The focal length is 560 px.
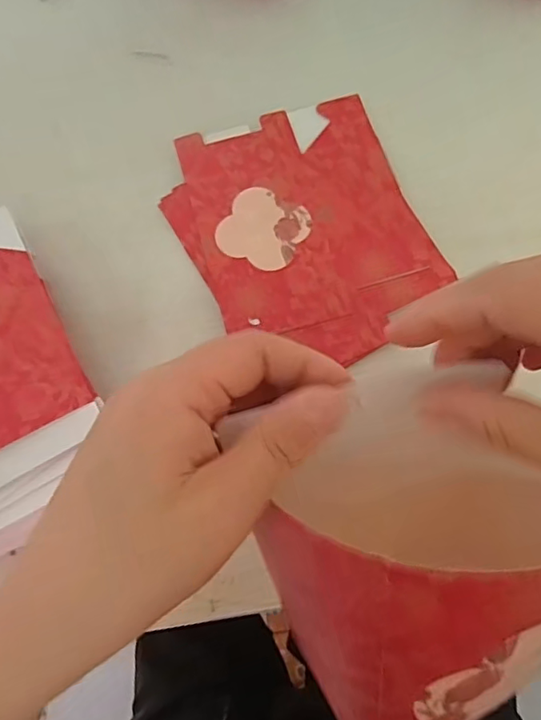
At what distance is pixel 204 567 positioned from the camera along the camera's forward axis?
6.34 inches

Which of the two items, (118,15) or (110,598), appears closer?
(110,598)

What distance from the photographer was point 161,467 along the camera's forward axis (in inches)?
6.24

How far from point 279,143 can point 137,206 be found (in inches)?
5.02

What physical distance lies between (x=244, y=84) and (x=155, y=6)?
12.8 centimetres

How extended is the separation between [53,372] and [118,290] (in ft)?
0.340

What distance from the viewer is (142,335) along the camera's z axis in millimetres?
414

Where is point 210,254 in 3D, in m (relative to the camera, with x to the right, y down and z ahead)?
(-0.045, -0.082, 0.427)

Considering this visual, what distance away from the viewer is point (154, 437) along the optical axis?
0.159 meters

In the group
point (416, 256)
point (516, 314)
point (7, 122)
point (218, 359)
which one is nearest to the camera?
point (516, 314)

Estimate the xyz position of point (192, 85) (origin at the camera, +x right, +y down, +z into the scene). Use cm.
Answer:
(-7.0, -24.8, 50.1)

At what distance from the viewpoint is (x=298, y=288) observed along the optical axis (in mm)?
414

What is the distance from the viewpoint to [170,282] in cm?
43.1

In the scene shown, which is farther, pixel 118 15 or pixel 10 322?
pixel 118 15

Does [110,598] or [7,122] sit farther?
[7,122]

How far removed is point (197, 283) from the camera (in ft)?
1.406

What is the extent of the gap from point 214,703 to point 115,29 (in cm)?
64.9

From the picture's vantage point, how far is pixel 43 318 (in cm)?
36.5

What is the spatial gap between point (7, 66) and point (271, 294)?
0.350 m

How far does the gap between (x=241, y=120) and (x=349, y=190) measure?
116mm

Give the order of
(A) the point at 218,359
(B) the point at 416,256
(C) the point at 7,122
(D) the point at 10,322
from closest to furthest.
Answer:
(A) the point at 218,359, (D) the point at 10,322, (B) the point at 416,256, (C) the point at 7,122

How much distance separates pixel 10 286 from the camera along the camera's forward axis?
375 millimetres

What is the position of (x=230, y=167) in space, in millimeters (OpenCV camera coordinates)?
(-32, -156, 449)
